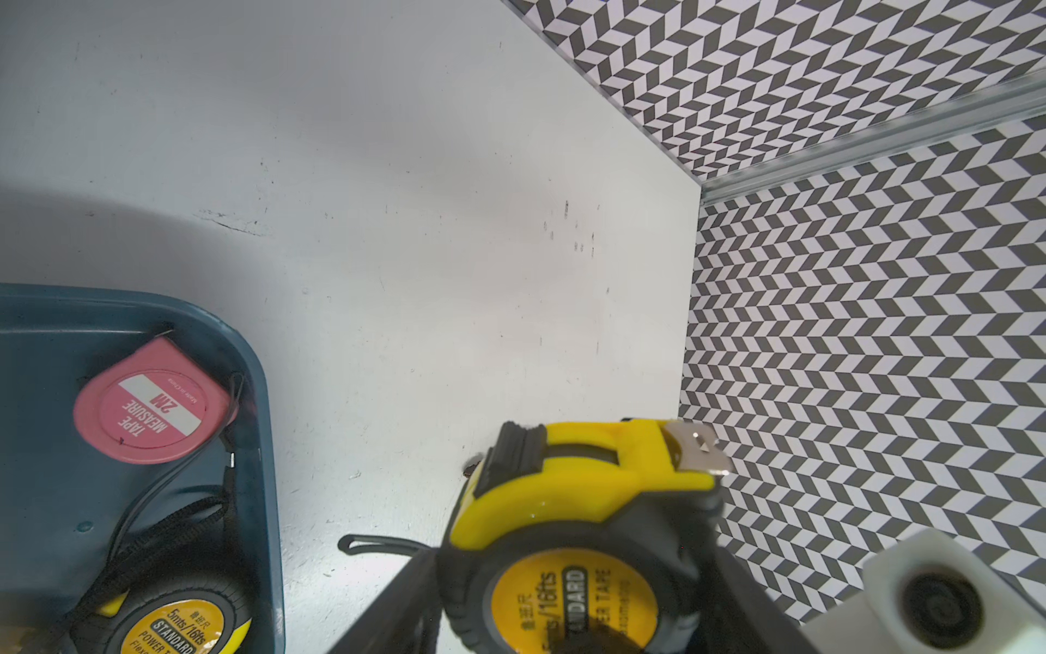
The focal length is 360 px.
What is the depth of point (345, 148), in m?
0.307
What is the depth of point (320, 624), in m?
0.305
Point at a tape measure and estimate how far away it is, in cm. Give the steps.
Pixel: (579, 532)
Opposite edges: (444, 536), (713, 536)
Size in pixels = 713 - 444 = 269 px
True size: about 6.4 cm
Distance from the camera = focal length * true size / size in pixels = 360 * 6.4 / 269 = 8.6 cm
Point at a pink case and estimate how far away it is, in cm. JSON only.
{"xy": [150, 410], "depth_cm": 21.6}
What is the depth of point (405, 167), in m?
0.341
